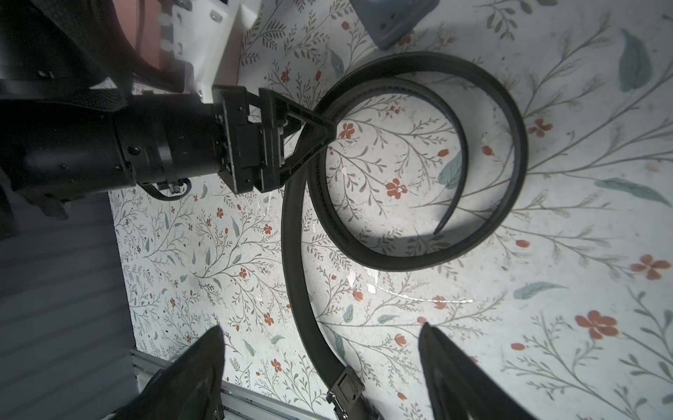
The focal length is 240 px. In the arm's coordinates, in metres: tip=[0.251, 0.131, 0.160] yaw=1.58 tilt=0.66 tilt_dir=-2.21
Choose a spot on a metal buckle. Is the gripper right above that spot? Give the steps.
Metal buckle: pixel (344, 392)
Where the gripper would land: (413, 250)
Offset right in the picture ≈ -0.061 m
Offset up in the picture ≈ -0.149 m
Picture right, in the arm's axes = (cos(yaw), sin(yaw)) = (cos(1.58), sin(1.58)) = (-0.009, 1.000)
Picture up, in the arm's axes = (-sin(yaw), cos(yaw)) = (-1.000, -0.009)
Move = offset right × picture right + offset up × picture up = -0.061 × (-0.009, 1.000) + (-0.149) × (-1.000, -0.009) = (0.150, -0.060) m
New position = tip + move = (0.251, 0.131) + (0.150, -0.060) = (0.401, 0.071) m
Length of the move = √(0.150² + (-0.060)²) = 0.162 m
Lined up (within 0.02 m)? 0.162 ≥ 0.02, so no
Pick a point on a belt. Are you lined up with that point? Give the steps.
Belt: pixel (370, 81)
Where the gripper would land: (413, 250)
Offset right in the picture ≈ -0.042 m
Offset up in the picture ≈ 0.151 m
Picture right, in the arm's axes = (cos(yaw), sin(yaw)) = (cos(1.58), sin(1.58)) = (-0.009, 1.000)
Picture up, in the arm's axes = (-sin(yaw), cos(yaw)) = (-1.000, -0.009)
Move = offset right × picture right + offset up × picture up = -0.042 × (-0.009, 1.000) + 0.151 × (-1.000, -0.009) = (-0.151, -0.043) m
New position = tip + move = (0.251, 0.131) + (-0.151, -0.043) = (0.100, 0.088) m
Length of the move = √((-0.151)² + (-0.043)²) = 0.157 m
Lined up (within 0.02 m)? 0.157 ≥ 0.02, so no
